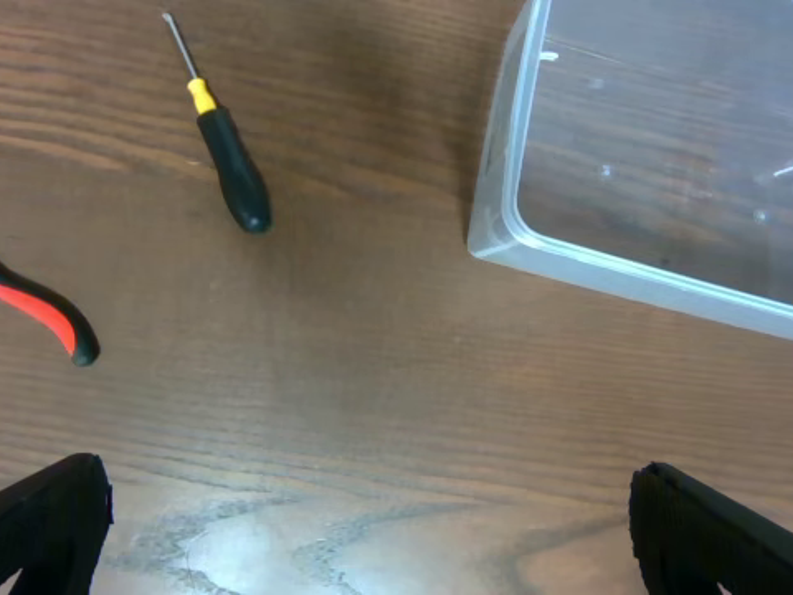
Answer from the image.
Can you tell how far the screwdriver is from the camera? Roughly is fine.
Close to 313mm.

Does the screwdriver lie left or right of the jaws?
It's left for the screwdriver.

